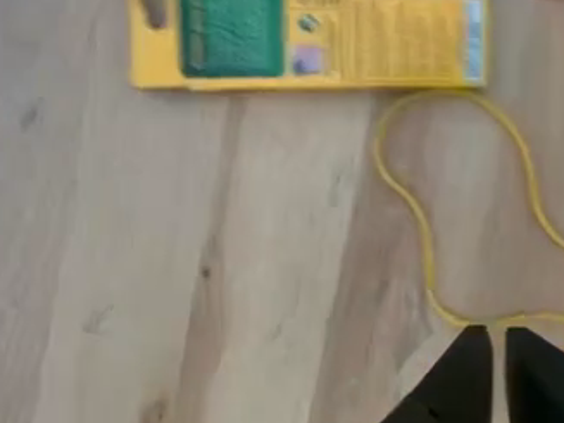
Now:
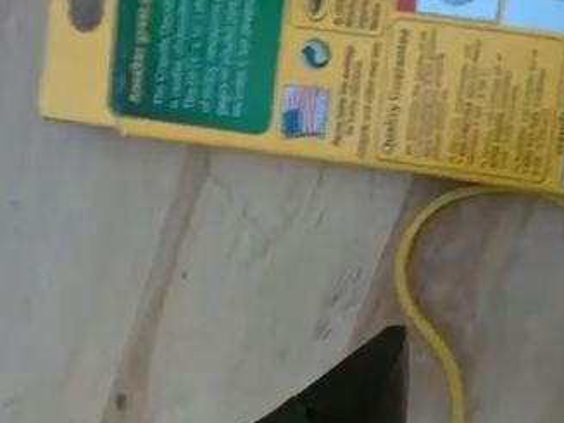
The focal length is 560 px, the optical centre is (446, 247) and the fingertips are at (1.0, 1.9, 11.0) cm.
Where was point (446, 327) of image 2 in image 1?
[410, 186]
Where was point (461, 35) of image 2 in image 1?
[391, 1]
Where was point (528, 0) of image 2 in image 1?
out of view
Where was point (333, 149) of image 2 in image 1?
[326, 79]
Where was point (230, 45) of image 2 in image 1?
[253, 25]
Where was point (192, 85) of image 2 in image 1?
[233, 53]
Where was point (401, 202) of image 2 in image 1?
[368, 111]
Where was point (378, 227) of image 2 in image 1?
[358, 128]
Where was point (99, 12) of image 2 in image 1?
[165, 16]
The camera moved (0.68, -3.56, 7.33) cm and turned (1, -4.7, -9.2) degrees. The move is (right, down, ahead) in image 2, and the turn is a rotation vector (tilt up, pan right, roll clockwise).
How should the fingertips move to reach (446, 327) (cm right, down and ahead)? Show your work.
Match in image 1: (410, 186)
Lens distortion: small
With the camera's turn undone = (410, 186) rotated by (-1, 4.7, 9.2) degrees = (465, 195)
Parallax in y = 195 − 327 = -132 px
Pixels from centre = 195 − 247 = -52 px
Depth = (focal length × move down − pixels from centre × move ahead) / parallax = (560 × (-3.56) − (-52) × 7.33) / (-132) = (-1993.6 − (-381.16)) / (-132) = -1612.44 / (-132) = 12.2 cm
Right of the camera = (x − centre x) × depth / focal length = (446 − 446) × 12.2 / 560 = 0.0 cm
Down from the camera = (y − centre y) × depth / focal length = (327 − 247) × 12.2 / 560 = 1.7 cm
From the fingertips = (right, down, depth) − fingertips = (0.0, 1.7, 12.2) − (1.0, 1.9, 11.0) = (-1.0, -0.2, 1.2) cm
Between the fingers? maybe
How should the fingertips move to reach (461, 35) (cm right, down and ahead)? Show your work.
Match in image 1: (391, 1)
Lens distortion: small
With the camera's turn undone = (391, 1) rotated by (-1, 4.7, 9.2) degrees = (476, 11)
Parallax in y = 11 − 35 = -24 px
Pixels from centre = 11 − 247 = -236 px
Depth = (focal length × move down − pixels from centre × move ahead) / parallax = (560 × (-3.56) − (-236) × 7.33) / (-24) = (-1993.6 − (-1729.88)) / (-24) = -263.72 / (-24) = 11.0 cm
Right of the camera = (x − centre x) × depth / focal length = (461 − 446) × 11.0 / 560 = 0.3 cm
Down from the camera = (y − centre y) × depth / focal length = (35 − 247) × 11.0 / 560 = -4.2 cm
From the fingertips = (right, down, depth) − fingertips = (0.3, -4.2, 11.0) − (1.0, 1.9, 11.0) = (-0.7, -6.1, 0.0) cm
Between the fingers? no
